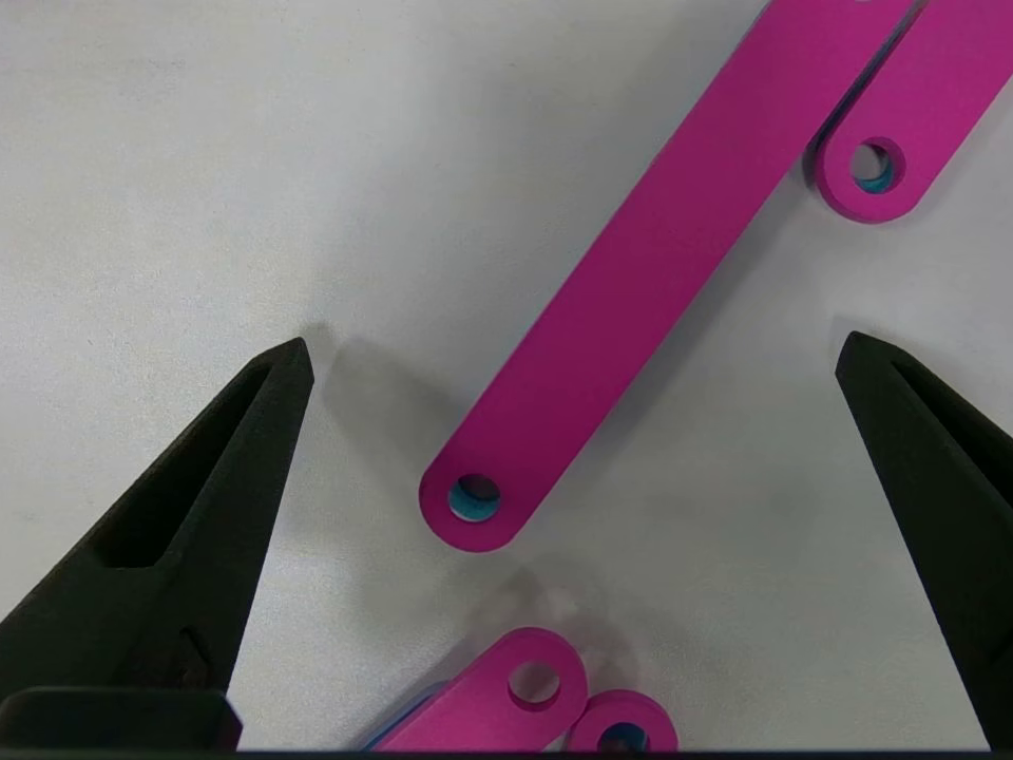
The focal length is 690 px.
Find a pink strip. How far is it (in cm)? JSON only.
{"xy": [796, 64], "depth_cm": 11.9}
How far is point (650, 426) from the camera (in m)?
0.14
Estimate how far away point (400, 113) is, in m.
0.13
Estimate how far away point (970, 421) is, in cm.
9.8
